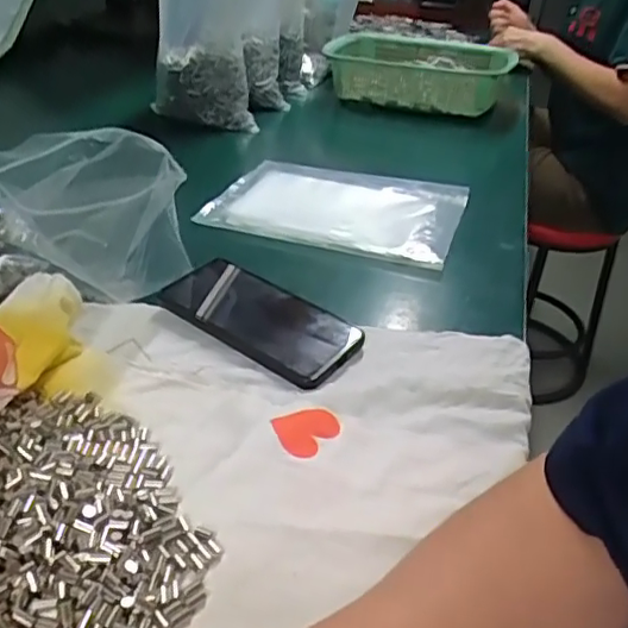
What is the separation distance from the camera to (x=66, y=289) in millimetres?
483

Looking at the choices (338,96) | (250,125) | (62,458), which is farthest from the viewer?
(338,96)

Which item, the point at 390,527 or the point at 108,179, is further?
the point at 108,179

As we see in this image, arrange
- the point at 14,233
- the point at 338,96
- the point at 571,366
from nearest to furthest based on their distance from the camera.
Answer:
1. the point at 14,233
2. the point at 338,96
3. the point at 571,366

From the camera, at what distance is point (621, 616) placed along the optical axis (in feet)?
0.988

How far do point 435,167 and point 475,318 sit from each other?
556 millimetres

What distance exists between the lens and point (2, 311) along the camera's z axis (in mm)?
461

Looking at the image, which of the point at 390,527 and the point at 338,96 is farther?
the point at 338,96

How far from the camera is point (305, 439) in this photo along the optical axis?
436 mm

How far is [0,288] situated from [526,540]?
40.0cm

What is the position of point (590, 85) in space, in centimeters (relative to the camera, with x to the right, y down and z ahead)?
(48.4, -40.1, 115.2)

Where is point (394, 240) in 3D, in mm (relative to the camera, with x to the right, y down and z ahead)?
(78, -72, 647)

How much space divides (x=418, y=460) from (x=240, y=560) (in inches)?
5.17

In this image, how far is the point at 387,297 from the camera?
590 mm

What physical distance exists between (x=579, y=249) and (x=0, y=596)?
4.422 ft

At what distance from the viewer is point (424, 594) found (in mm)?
279

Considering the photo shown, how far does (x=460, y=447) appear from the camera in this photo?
438mm

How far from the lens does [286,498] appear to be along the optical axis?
1.296 feet

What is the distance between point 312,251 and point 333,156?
1.655 ft

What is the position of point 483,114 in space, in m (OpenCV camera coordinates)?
(0.256, -0.301, 0.996)

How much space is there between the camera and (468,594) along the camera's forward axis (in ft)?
0.913

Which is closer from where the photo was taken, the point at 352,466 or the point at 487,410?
the point at 352,466

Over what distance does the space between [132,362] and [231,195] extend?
0.307 meters
